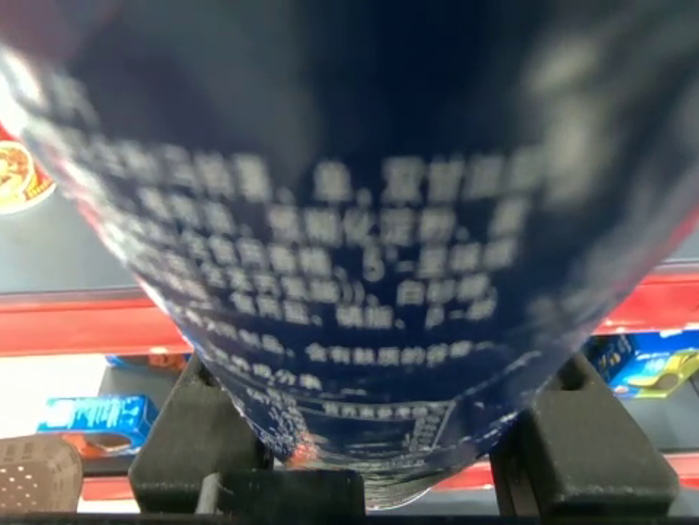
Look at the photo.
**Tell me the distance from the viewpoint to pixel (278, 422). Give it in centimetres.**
6.5cm

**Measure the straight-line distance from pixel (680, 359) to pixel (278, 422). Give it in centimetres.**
68.7cm

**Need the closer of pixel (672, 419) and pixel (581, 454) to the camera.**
pixel (581, 454)

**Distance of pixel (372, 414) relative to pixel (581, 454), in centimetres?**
3.7cm

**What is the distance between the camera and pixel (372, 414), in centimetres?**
5.9cm

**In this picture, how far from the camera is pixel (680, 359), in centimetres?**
60.0cm

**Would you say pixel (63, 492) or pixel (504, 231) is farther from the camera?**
pixel (63, 492)

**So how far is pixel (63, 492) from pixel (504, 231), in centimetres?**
33.9cm

